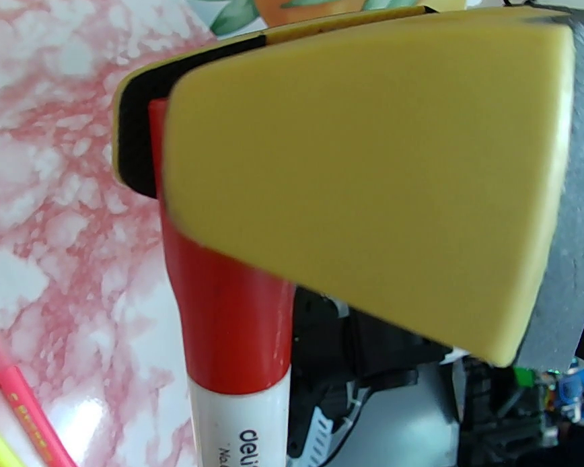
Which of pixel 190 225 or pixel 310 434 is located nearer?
pixel 190 225

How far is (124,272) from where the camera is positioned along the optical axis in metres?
0.307

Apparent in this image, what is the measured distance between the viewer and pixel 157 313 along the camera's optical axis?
0.319 metres

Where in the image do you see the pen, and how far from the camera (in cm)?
[243, 443], 6.3 cm

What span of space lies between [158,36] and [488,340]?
1.572 feet

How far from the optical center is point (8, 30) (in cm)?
27.5

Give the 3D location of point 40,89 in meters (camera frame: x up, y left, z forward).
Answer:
(0.113, 0.184, 0.290)

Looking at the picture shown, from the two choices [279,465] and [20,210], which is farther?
[20,210]

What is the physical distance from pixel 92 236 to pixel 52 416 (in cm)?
12.7

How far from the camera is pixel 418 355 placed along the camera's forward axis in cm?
34.8

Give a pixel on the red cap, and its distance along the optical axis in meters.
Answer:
(228,321), 0.057 meters

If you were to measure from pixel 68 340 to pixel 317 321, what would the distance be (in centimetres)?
27.6

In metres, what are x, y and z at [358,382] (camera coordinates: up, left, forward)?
(-0.133, -0.062, 0.394)

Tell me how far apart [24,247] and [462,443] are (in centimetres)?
344.5

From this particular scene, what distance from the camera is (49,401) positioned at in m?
0.224

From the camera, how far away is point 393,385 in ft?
1.191

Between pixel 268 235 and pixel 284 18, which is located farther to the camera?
pixel 284 18

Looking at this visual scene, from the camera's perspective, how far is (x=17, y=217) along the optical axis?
0.247 m

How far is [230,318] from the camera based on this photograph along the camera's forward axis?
0.187 feet
